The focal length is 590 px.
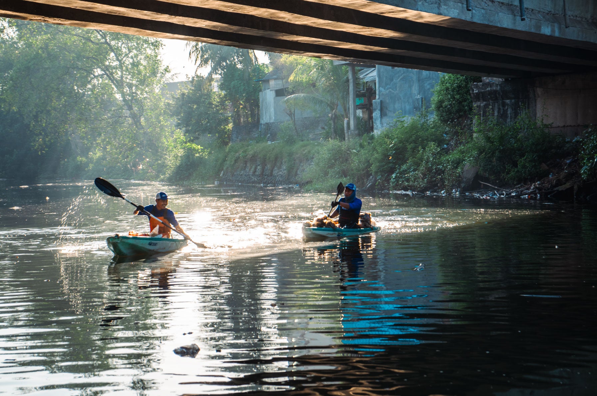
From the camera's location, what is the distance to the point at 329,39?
48.8 ft

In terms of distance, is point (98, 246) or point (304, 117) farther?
point (304, 117)

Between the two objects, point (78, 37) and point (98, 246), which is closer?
point (98, 246)

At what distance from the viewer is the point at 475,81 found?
94.7 feet

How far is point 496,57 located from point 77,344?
690 inches

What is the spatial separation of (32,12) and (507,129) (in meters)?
20.2

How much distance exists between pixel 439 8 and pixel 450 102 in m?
17.9

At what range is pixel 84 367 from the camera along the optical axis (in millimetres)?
5344

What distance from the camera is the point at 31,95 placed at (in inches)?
2207

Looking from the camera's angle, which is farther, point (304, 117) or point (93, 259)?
point (304, 117)

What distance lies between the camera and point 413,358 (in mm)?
5309

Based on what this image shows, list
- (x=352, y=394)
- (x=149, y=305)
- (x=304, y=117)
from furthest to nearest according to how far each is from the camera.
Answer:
1. (x=304, y=117)
2. (x=149, y=305)
3. (x=352, y=394)

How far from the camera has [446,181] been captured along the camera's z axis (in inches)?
1089

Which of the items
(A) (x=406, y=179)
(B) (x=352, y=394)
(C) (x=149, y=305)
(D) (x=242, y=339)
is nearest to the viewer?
(B) (x=352, y=394)

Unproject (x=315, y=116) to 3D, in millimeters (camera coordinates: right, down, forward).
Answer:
(1395, -6546, 47375)

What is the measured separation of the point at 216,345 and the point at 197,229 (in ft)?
38.7

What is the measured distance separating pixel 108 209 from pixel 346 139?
56.5 ft

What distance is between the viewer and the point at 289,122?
1935 inches

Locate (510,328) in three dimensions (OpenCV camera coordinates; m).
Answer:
(2.21, 1.36, 6.14)

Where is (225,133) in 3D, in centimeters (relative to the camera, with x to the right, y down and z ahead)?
(-734, -647, 5891)

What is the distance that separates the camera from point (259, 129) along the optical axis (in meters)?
56.0

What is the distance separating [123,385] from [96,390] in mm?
209

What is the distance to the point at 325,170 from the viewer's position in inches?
1443
